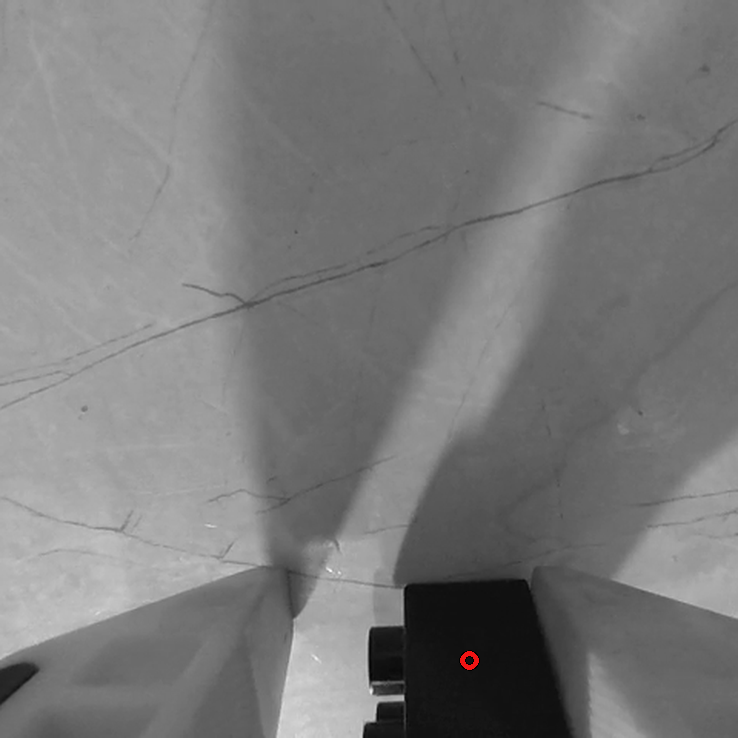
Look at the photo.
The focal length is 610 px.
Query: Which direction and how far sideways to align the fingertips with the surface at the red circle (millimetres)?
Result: 8mm to the right
